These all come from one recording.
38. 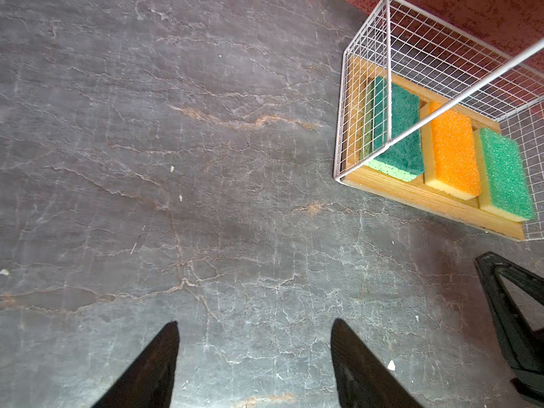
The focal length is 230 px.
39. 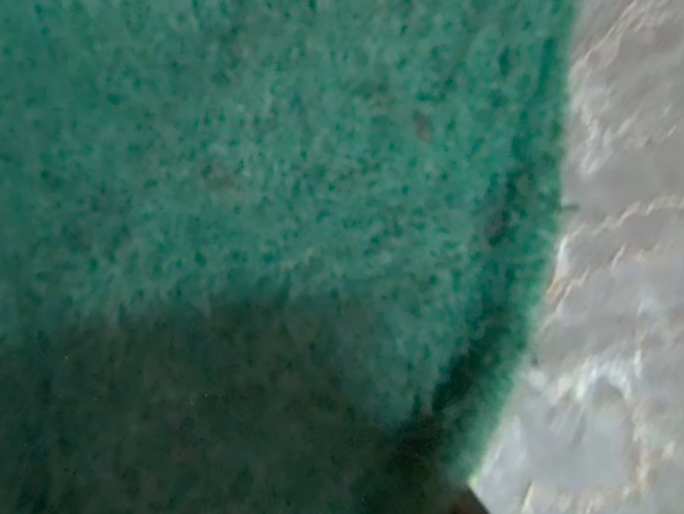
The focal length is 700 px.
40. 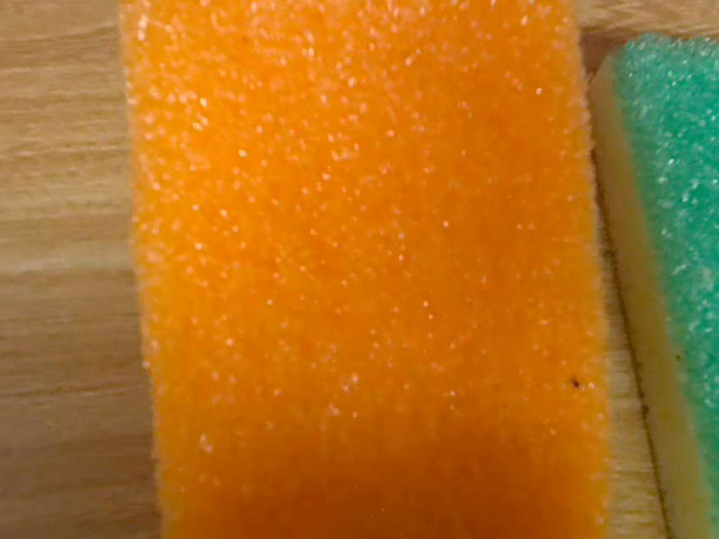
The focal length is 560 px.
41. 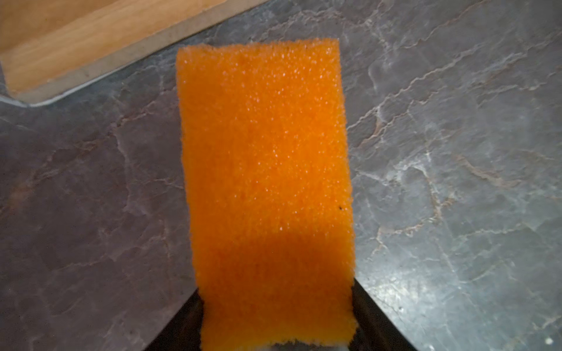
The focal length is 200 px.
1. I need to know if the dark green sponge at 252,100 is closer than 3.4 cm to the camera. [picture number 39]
No.
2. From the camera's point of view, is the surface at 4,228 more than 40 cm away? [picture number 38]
No.
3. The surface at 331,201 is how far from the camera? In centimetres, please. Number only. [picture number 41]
8.8
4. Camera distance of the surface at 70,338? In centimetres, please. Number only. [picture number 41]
10.2
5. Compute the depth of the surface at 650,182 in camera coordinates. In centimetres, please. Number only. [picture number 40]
11.5
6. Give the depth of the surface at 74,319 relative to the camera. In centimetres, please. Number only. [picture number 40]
11.7
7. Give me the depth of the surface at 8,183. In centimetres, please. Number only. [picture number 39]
6.7
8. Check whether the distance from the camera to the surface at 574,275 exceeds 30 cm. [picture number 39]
No.
